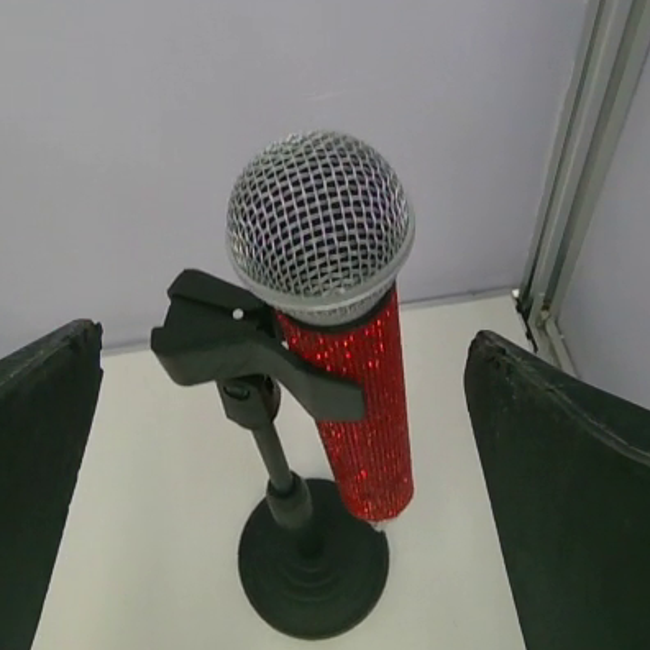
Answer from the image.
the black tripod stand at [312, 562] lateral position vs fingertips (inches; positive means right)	0.7
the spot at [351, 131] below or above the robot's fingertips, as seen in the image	above
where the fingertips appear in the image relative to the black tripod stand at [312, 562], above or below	above
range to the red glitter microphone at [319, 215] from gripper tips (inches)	1.2
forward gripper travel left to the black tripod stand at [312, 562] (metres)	0.048
